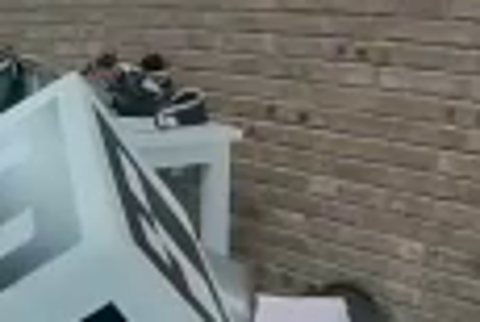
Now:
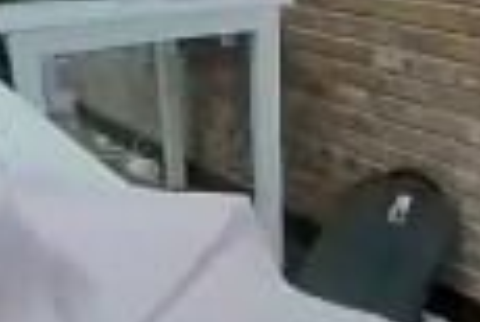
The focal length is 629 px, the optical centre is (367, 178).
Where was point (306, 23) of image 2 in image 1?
[246, 154]
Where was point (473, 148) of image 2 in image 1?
[402, 262]
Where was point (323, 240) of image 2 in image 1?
out of view
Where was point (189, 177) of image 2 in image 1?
hidden
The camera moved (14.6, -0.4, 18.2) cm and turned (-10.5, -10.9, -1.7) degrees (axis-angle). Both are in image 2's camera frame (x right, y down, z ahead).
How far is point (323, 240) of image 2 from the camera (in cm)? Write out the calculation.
Match in image 1: out of view, so can't triangulate
Estimated depth ≈ 143.0 cm
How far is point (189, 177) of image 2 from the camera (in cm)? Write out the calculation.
Match in image 1: hidden, so can't triangulate
Estimated depth ≈ 213.2 cm
